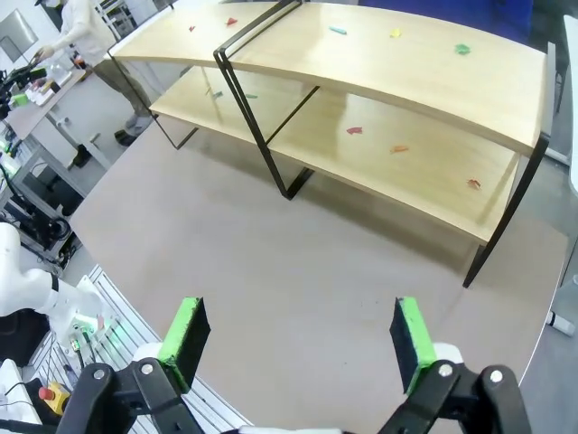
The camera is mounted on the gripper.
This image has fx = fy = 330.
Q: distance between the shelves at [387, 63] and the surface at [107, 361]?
Around 93.9 cm.
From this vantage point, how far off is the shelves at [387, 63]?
33.1 cm.
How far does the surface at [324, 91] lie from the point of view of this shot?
Somewhere near 60.6 cm.
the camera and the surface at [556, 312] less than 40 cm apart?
No.
